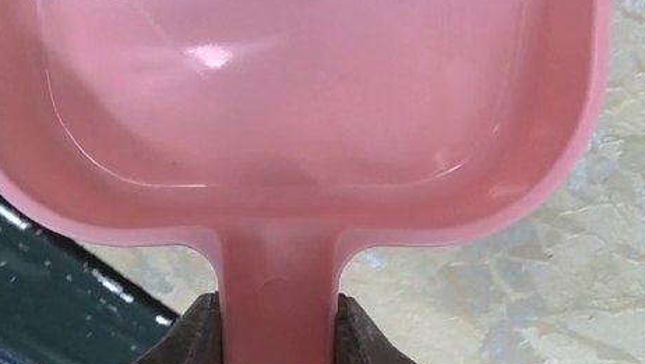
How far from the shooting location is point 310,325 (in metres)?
0.126

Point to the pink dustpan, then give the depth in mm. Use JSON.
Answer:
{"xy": [270, 60], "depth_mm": 149}

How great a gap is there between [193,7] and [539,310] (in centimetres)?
16.6

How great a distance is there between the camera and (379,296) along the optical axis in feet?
0.739

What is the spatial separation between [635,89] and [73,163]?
16.1 cm

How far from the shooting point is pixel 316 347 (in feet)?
0.413

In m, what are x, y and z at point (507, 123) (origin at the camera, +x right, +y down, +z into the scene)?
(0.045, -0.014, 0.152)

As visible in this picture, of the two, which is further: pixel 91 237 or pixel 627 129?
pixel 627 129

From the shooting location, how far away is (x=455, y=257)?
217mm

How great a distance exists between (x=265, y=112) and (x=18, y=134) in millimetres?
57

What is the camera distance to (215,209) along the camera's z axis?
0.138 m

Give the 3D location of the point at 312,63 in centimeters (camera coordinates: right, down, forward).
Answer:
(-0.3, -2.8, 15.0)

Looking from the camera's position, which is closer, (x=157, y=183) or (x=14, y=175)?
(x=14, y=175)

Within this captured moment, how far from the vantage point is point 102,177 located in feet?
0.472

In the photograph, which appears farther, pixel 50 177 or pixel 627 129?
pixel 627 129

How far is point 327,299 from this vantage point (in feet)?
0.417

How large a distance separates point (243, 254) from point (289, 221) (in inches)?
0.49

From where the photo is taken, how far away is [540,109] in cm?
14.4
